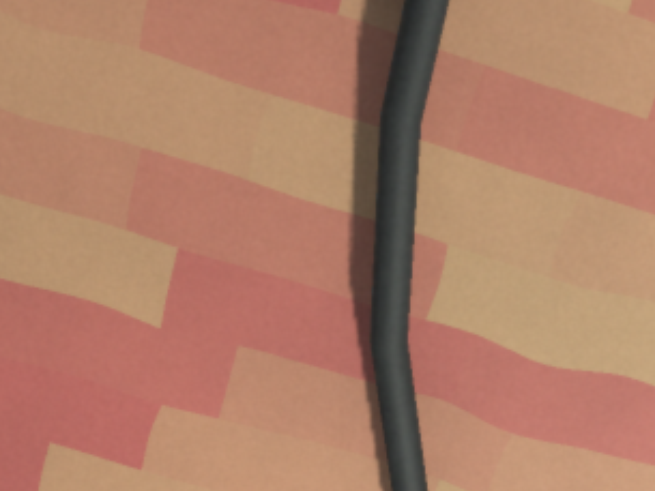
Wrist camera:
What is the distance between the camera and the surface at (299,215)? 24.2 cm
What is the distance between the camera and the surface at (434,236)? 24.0 cm
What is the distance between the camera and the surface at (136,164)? 24.2 cm
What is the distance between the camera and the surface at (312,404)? 25.8 cm
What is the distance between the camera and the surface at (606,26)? 22.0 cm
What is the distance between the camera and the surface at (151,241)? 24.8 cm
